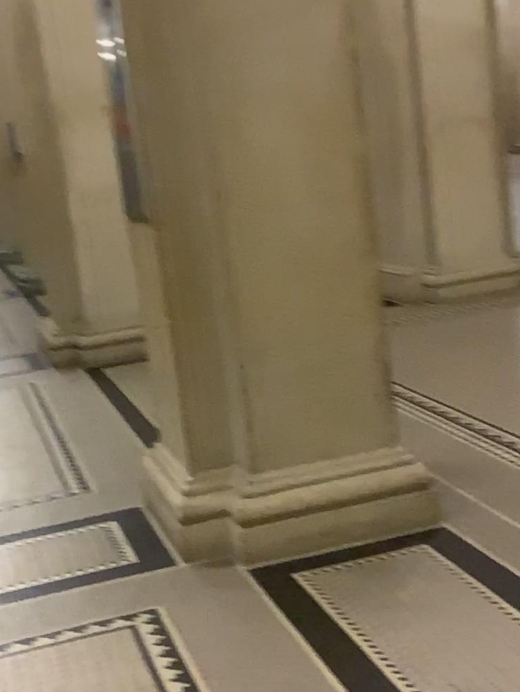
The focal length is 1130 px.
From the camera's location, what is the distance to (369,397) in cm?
392

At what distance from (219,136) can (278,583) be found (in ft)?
4.77

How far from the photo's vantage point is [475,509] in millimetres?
4017

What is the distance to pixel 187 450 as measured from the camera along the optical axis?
13.2 ft

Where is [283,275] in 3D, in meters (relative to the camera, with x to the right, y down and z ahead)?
(0.08, -0.24, 3.77)

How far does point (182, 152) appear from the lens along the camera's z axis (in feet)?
12.2

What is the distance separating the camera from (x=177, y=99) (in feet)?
12.0

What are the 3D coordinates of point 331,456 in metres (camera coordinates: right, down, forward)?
(0.25, 0.38, 3.91)

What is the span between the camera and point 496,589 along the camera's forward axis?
3.37m

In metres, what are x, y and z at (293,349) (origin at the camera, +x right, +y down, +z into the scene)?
(0.11, 0.01, 3.82)

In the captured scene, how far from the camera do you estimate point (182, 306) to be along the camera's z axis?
12.9ft

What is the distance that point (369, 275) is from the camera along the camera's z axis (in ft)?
12.8

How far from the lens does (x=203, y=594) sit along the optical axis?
11.8ft
